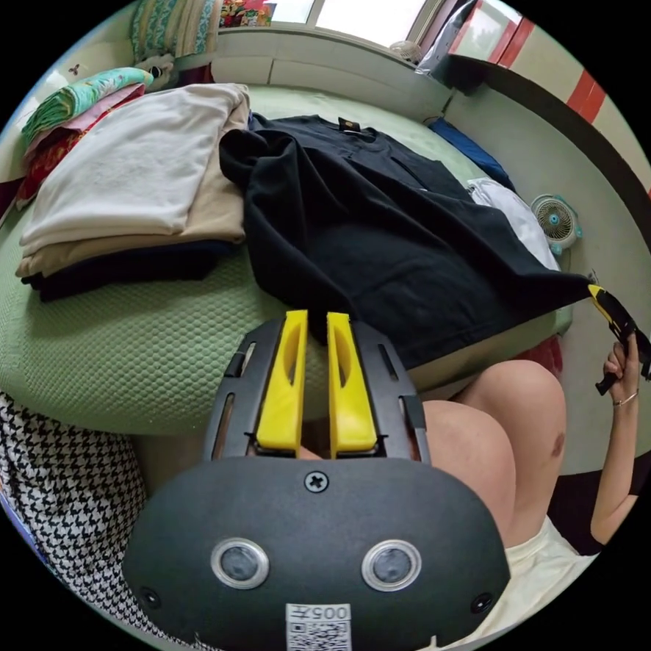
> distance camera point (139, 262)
14.5 centimeters or so.
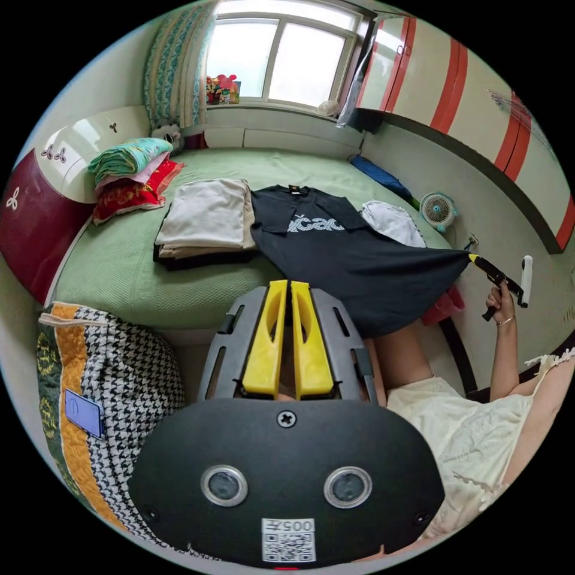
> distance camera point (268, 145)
132.4 centimeters or so.
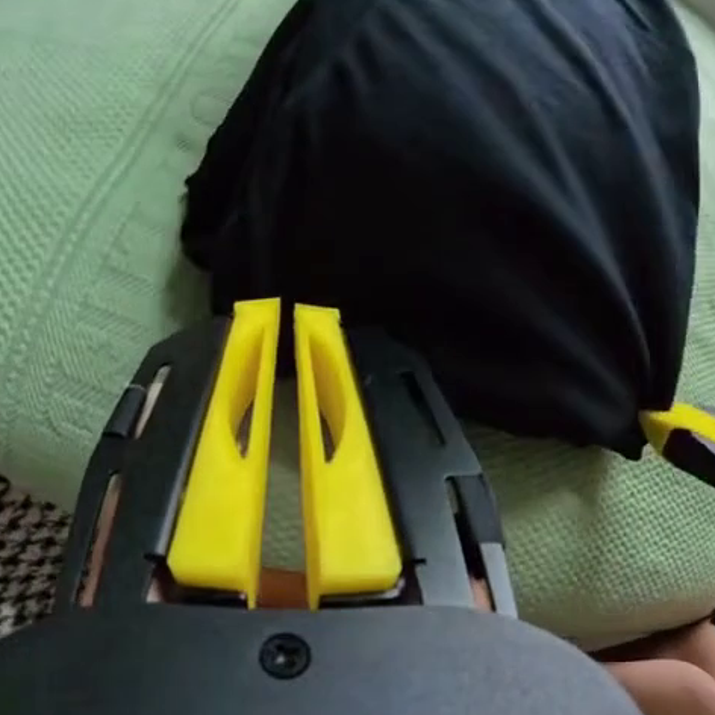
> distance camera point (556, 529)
27.1 centimeters or so.
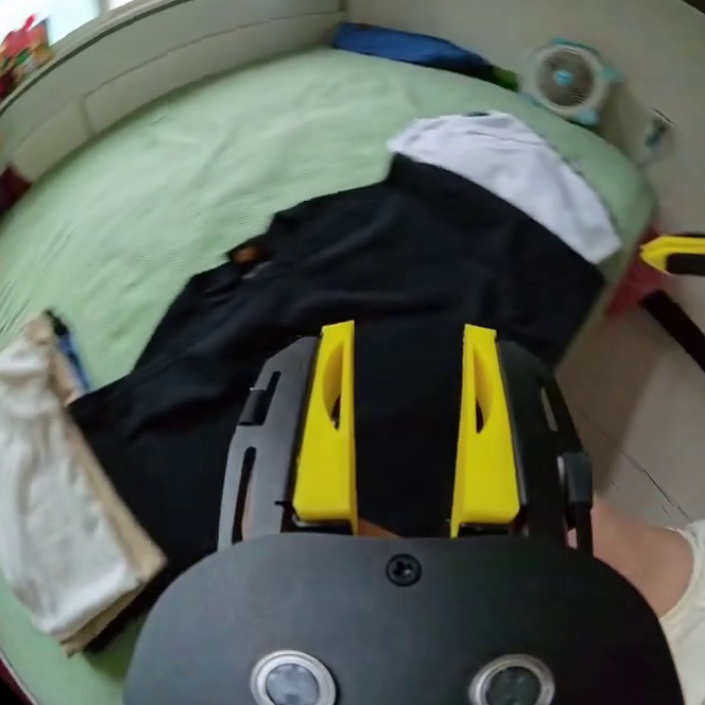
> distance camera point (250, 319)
34.5 centimeters or so.
